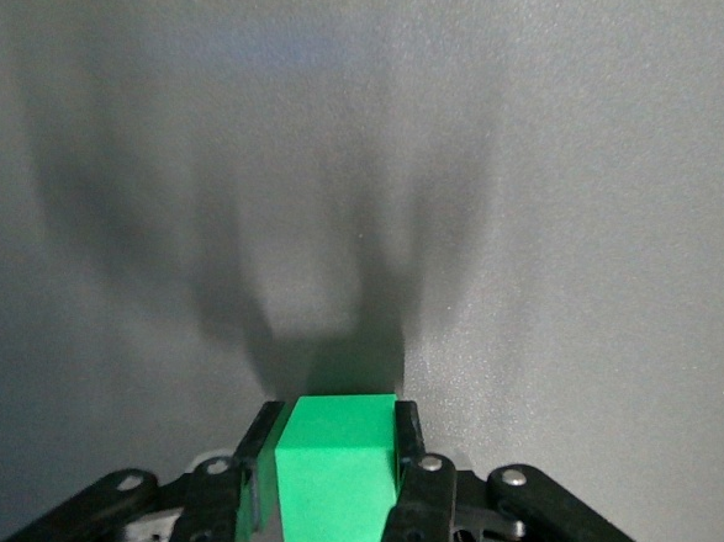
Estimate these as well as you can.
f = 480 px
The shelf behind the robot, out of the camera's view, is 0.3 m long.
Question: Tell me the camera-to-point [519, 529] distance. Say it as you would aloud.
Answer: Ten centimetres.

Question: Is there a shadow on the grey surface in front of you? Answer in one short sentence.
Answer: Yes, a dark shadow falls across the grey surface.

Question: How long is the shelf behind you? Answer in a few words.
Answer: 0.3 m long

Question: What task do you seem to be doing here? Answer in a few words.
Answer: Gripping and holding a block

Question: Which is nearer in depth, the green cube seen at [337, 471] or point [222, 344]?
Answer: The green cube seen at [337, 471].

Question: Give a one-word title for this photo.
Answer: Grasp

